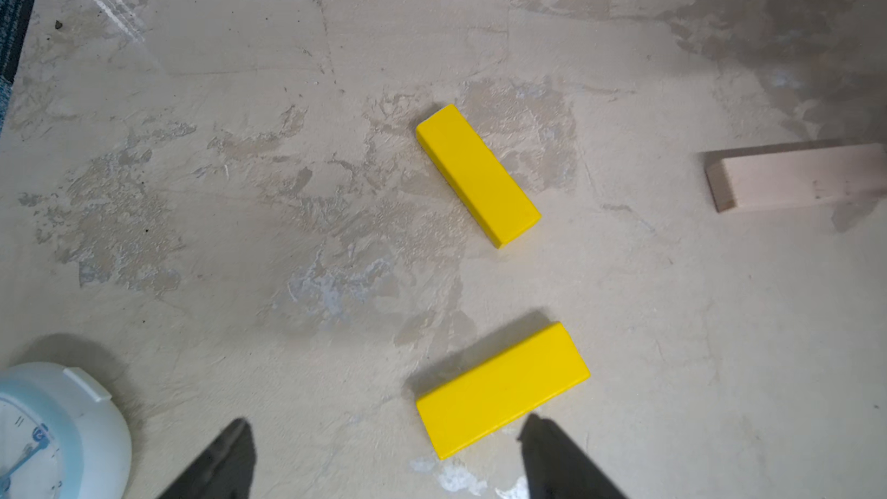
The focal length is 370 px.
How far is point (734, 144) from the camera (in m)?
0.235
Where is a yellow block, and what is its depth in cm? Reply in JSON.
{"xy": [540, 367], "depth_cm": 19.7}
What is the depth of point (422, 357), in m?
0.217
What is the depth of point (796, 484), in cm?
18.5
